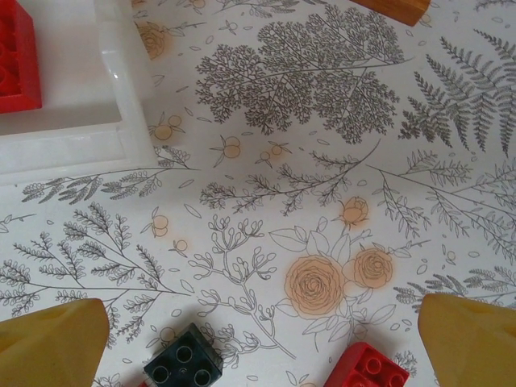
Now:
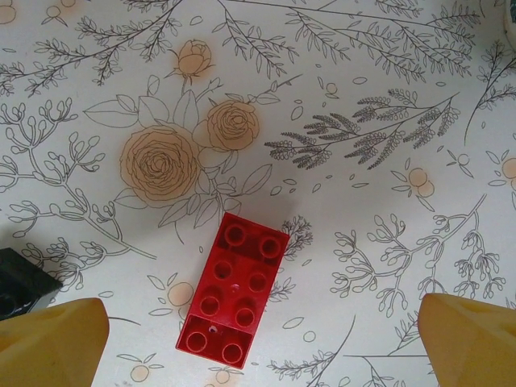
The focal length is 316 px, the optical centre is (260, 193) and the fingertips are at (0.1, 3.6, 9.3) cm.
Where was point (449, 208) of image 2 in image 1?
out of view
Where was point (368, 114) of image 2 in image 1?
[475, 282]
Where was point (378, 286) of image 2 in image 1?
out of view
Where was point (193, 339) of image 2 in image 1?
out of view
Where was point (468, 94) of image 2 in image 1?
out of view
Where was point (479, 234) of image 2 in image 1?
out of view
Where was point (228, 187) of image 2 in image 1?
[360, 315]
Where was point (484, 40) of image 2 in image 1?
out of view
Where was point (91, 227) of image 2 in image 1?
[254, 322]
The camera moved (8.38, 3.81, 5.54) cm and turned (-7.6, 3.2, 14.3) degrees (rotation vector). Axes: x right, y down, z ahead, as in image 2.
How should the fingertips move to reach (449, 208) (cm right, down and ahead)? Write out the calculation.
Match in image 1: out of view, so can't triangulate
Depth by eye ≈ 17.2 cm
Right of the camera = (x - centre x) × depth / focal length = (449 - 260) × 17.2 / 316 = 10.3 cm
Down from the camera = (y - centre y) × depth / focal length = (208 - 193) × 17.2 / 316 = 0.8 cm
From the fingertips = (right, down, depth) - fingertips = (10.3, 0.8, 17.2) - (0.1, 3.6, 9.3) = (10.2, -2.8, 7.9) cm
Between the fingers? no
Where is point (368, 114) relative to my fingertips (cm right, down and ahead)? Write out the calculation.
Match in image 1: (475, 282)
Lens distortion: small
Corrected for the turn = (475, 282) rotated by (7.6, -3.2, -14.3) degrees = (456, 186)
Disparity in x = 456 - 368 = 88 px
Pixels from centre = 456 - 260 = 196 px
Depth = (focal length × move right - pixels from centre × move ahead) / disparity = (316 × 8.38 - 196 × 5.54) / 88 = (2648.08 - 1085.84) / 88 = 1562.24 / 88 = 17.8 cm
Right of the camera = (x - centre x) × depth / focal length = (368 - 260) × 17.8 / 316 = 6.1 cm
Down from the camera = (y - centre y) × depth / focal length = (114 - 193) × 17.8 / 316 = -4.5 cm
From the fingertips = (right, down, depth) - fingertips = (6.1, -4.5, 17.8) - (0.1, 3.6, 9.3) = (6.0, -8.1, 8.5) cm
Between the fingers? no
